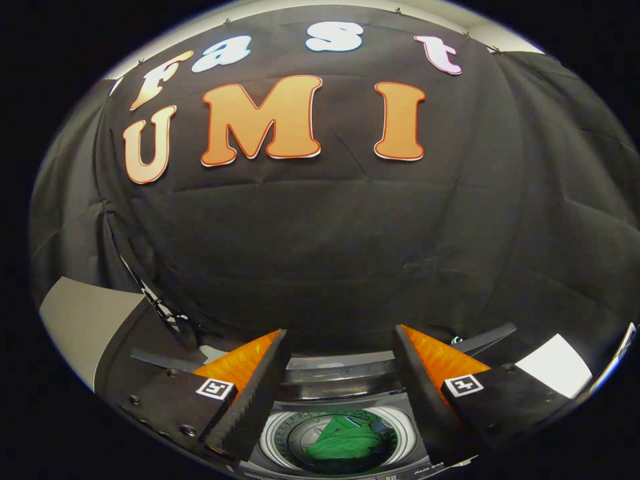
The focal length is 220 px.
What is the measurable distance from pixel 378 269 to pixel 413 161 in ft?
1.51

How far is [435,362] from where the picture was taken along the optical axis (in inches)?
3.44

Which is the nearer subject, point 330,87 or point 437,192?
point 330,87

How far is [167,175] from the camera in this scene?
650mm

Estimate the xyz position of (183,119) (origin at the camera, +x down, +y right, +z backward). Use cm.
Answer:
(-50.8, -51.3, -55.6)

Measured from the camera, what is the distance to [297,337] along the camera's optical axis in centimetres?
92.1

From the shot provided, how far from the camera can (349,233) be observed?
0.73 metres

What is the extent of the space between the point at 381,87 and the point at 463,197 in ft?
1.76

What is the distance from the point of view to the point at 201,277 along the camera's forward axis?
827 millimetres

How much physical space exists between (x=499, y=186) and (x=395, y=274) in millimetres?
590

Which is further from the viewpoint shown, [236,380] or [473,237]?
[473,237]

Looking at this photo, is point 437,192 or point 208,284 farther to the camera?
point 208,284

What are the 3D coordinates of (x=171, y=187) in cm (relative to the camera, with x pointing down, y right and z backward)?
(-23.3, -57.5, -67.3)

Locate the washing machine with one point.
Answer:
(337, 393)

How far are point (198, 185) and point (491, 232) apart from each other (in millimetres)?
1127

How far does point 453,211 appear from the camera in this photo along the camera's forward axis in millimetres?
684

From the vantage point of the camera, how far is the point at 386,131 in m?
0.60

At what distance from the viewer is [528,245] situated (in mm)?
592
